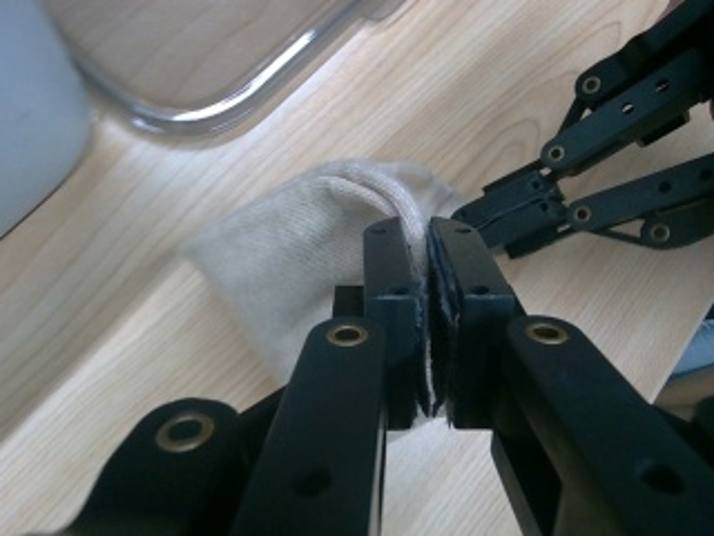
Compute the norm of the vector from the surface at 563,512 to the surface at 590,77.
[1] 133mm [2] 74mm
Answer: [1] 133mm
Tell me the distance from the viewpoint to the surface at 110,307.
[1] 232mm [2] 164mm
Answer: [2] 164mm
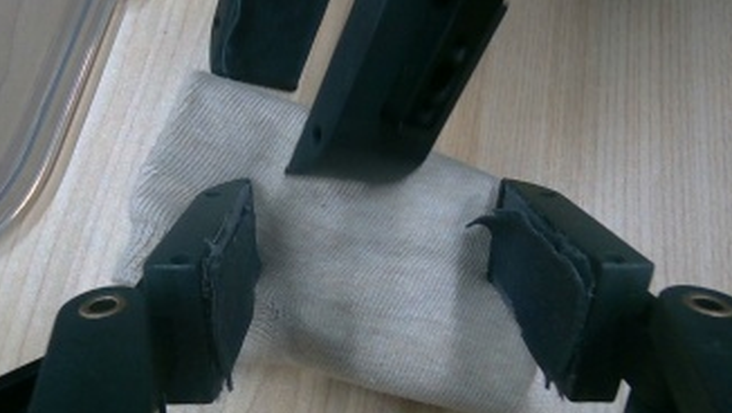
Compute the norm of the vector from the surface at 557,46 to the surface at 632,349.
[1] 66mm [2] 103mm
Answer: [2] 103mm
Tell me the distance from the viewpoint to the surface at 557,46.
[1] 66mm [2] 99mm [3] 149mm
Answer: [3] 149mm
